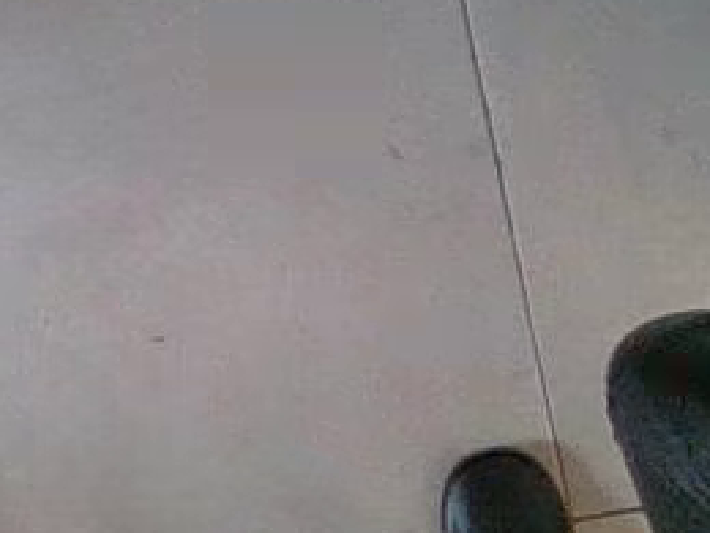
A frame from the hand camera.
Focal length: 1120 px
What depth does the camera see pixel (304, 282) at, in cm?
62.5 cm.
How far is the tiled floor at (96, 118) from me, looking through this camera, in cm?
63.2 cm.
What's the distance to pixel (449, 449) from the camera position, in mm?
617 mm.
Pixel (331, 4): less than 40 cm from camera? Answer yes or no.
No.
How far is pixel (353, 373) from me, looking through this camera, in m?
0.623 m.
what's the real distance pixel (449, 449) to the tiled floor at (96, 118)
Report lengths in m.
0.272 m.
